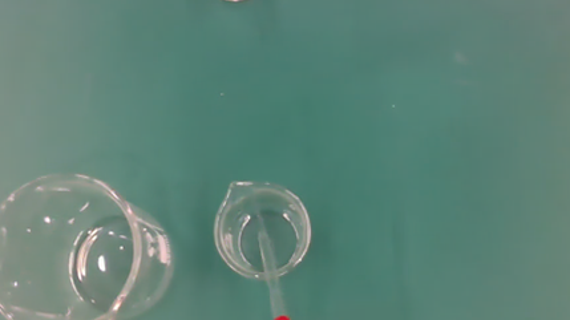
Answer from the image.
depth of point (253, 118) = 45.4 centimetres
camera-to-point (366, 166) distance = 44.2 centimetres
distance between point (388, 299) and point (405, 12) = 21.8 centimetres
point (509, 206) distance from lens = 43.2 centimetres
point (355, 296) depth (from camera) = 42.1 centimetres
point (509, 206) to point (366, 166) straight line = 10.7 centimetres
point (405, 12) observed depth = 46.8 centimetres
